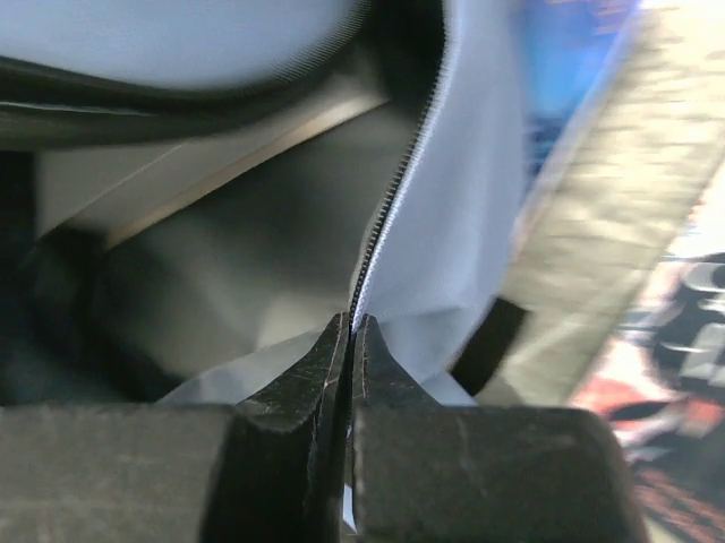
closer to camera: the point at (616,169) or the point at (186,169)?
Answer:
the point at (616,169)
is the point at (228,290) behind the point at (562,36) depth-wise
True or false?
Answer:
true
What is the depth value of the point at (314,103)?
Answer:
about 25.5 cm
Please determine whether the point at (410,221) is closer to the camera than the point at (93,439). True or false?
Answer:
false
